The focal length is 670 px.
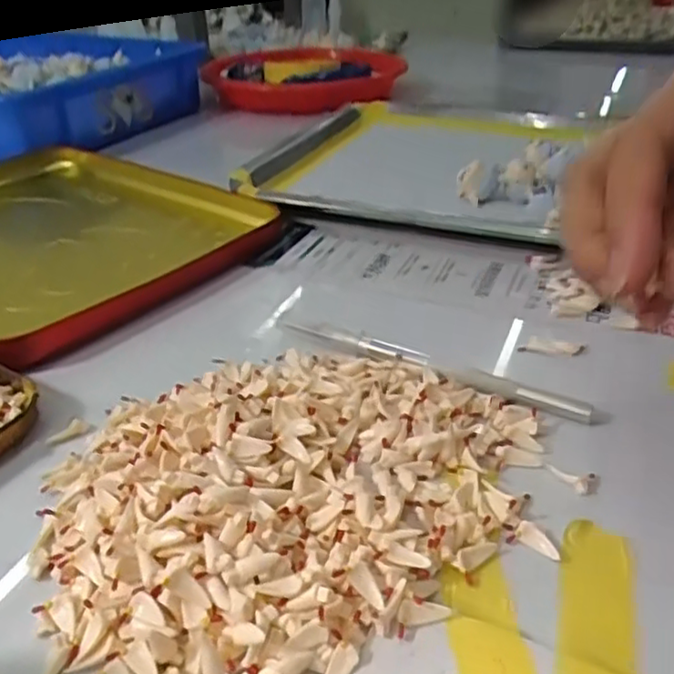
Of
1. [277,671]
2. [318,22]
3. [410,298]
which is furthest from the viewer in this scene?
[318,22]

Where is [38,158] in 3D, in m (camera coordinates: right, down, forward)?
(-0.235, -0.140, 0.525)

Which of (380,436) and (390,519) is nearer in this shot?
(390,519)

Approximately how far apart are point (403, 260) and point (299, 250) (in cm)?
6.3

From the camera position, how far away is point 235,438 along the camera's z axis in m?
0.234

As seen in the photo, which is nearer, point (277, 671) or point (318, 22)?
point (277, 671)

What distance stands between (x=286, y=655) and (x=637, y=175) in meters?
0.159

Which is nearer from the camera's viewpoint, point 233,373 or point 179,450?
point 179,450

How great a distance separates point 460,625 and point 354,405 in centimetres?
9.3

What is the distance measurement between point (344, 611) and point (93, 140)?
1.651ft

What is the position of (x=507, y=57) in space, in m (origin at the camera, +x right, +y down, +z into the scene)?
(0.264, -0.431, 1.029)

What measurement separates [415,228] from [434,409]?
0.170 m

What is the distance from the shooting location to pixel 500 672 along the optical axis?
17.4 cm

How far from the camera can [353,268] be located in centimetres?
37.6

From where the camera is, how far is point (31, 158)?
52.6 cm

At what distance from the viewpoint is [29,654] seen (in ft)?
0.606

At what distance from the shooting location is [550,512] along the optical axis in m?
0.224

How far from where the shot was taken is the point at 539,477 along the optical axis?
0.236 meters

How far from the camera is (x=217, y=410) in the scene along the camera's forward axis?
240 millimetres

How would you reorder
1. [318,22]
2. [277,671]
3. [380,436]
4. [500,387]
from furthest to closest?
[318,22]
[500,387]
[380,436]
[277,671]

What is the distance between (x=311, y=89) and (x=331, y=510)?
536mm

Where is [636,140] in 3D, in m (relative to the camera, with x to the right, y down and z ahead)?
(0.082, -0.054, 0.183)

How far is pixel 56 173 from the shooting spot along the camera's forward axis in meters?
0.530
